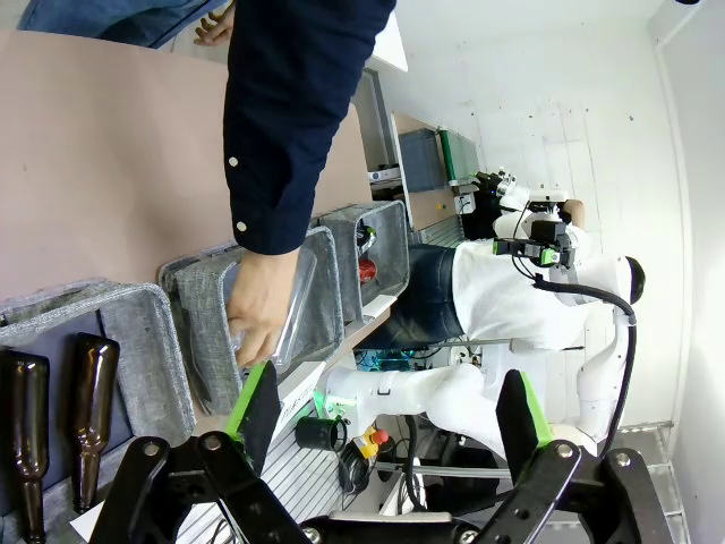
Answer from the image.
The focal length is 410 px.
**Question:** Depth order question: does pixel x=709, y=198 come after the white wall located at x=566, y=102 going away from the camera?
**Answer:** Nope

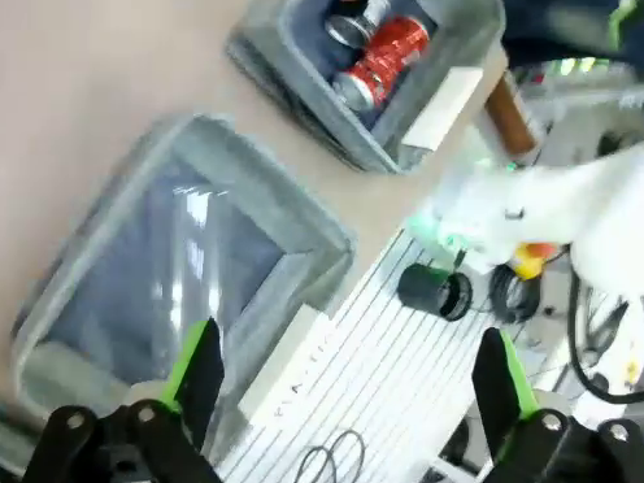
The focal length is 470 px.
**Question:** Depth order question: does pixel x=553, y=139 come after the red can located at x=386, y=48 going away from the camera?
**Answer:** Yep

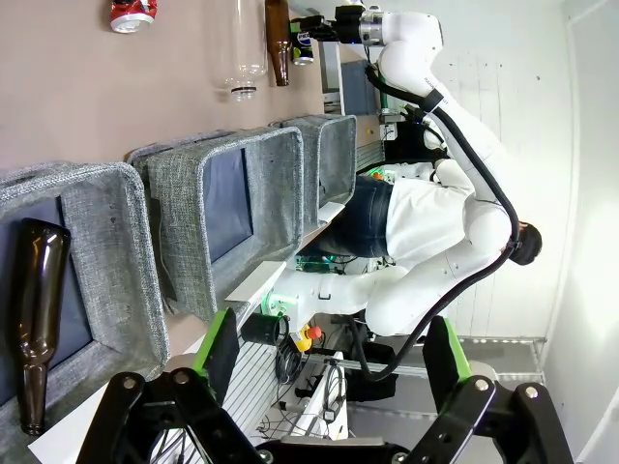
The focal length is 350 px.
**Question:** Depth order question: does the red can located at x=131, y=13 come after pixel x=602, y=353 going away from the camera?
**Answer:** Nope

